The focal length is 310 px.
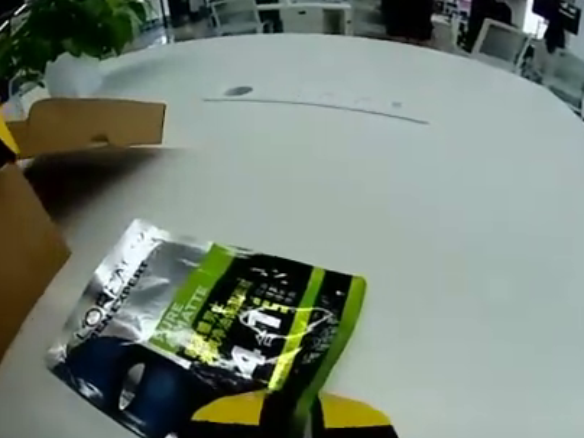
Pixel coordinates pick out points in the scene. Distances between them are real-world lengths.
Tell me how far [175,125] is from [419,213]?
0.286 meters

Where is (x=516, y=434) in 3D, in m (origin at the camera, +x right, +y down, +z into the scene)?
(0.110, 0.099, 0.089)

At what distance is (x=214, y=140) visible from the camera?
11.61 inches

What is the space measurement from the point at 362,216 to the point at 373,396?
4.70 inches

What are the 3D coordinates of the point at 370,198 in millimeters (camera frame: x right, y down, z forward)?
(57, -15, 217)

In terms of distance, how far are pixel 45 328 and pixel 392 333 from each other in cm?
21.2

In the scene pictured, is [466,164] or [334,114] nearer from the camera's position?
[466,164]

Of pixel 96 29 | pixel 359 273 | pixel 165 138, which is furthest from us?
pixel 96 29

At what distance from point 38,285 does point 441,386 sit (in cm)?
25.8

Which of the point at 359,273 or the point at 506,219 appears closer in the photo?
the point at 359,273

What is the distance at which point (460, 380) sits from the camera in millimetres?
116

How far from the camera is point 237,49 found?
681 mm

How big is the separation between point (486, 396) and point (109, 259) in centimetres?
23.6

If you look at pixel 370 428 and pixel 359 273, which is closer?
pixel 370 428

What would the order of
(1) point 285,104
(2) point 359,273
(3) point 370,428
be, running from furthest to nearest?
(1) point 285,104 → (2) point 359,273 → (3) point 370,428

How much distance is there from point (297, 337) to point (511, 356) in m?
0.118

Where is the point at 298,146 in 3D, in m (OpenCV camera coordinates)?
(0.006, -0.066, 0.276)

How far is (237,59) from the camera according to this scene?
57.9 centimetres

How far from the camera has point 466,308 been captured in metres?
0.146

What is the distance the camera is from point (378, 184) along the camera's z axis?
23.0cm

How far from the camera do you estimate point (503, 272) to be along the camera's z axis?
0.532ft

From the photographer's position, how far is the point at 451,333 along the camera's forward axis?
0.136 meters

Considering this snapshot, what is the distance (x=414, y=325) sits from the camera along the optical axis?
141mm
